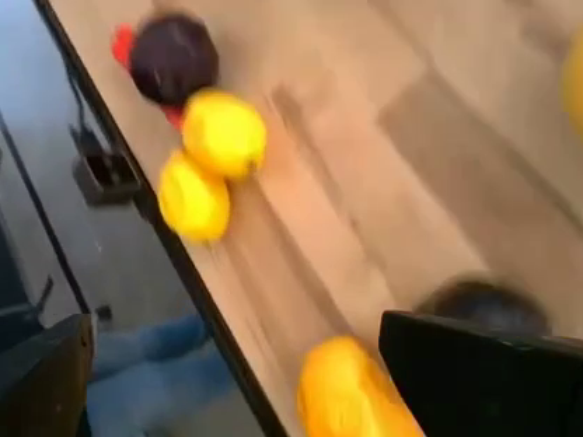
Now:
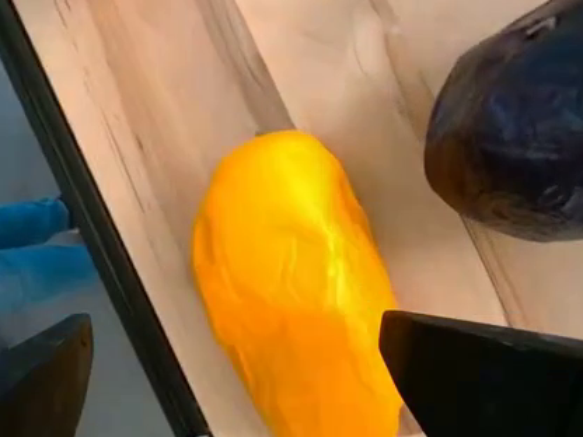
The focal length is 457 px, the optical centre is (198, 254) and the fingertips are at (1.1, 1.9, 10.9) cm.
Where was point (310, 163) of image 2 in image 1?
[354, 358]
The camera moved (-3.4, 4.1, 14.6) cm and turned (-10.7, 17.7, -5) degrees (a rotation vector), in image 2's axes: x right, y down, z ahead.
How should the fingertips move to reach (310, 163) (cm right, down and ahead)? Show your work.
Match in image 1: (354, 358)
Lens distortion: small
Without the rotation = (354, 358) rotated by (10.7, -17.7, 5) degrees = (200, 274)
Parallax in y = 274 - 163 = 111 px
Pixels from centre = 274 - 254 = 20 px
Depth = (focal length × move down - pixels from centre × move ahead) / parallax = (457 × 4.1 - 20 × 14.6) / 111 = (1873.7 - 292) / 111 = 1581.7 / 111 = 14.2 cm
Right of the camera = (x - centre x) × depth / focal length = (310 - 198) × 14.2 / 457 = 3.5 cm
Down from the camera = (y - centre y) × depth / focal length = (163 - 254) × 14.2 / 457 = -2.8 cm
Offset = (right, down, depth) - fingertips = (3.5, -2.8, 14.2) - (1.1, 1.9, 10.9) = (2.4, -4.7, 3.3) cm
Is that point where the fingertips would close? no
